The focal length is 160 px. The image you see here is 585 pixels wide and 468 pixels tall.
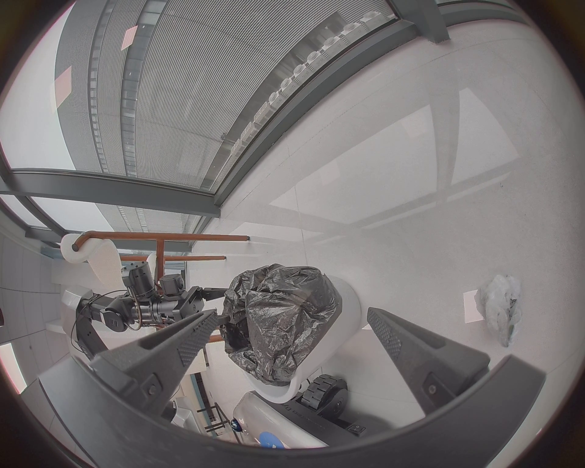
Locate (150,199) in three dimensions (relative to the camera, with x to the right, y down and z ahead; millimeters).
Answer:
(-934, -229, 807)

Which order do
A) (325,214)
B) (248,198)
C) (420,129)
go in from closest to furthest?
1. (420,129)
2. (325,214)
3. (248,198)

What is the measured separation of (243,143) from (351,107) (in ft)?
1.878

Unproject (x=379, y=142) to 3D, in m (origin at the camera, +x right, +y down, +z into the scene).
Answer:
(0.198, -0.209, 0.299)

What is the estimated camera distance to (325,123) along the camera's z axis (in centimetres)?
41.9

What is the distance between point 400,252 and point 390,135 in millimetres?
254

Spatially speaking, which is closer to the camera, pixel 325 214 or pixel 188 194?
pixel 325 214

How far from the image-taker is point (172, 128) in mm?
536

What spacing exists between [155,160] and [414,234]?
1.185 m

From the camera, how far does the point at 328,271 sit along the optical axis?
0.398 m

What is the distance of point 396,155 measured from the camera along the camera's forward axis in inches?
10.80

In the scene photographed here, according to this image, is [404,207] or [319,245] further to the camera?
[319,245]

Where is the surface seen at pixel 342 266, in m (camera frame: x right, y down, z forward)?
(0.123, 0.078, 0.370)

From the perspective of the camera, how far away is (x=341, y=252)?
374 mm

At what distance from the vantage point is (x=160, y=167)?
2.414 feet

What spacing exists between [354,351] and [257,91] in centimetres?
91.2

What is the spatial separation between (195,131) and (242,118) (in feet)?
0.795

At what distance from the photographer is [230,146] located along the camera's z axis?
2.428 ft

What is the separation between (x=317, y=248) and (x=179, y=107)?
0.782m

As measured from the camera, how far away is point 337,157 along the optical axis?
38.6 cm

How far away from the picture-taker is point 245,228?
2.520 feet

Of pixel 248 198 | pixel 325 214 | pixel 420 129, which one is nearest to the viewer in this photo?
pixel 420 129

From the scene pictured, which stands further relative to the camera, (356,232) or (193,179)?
(193,179)
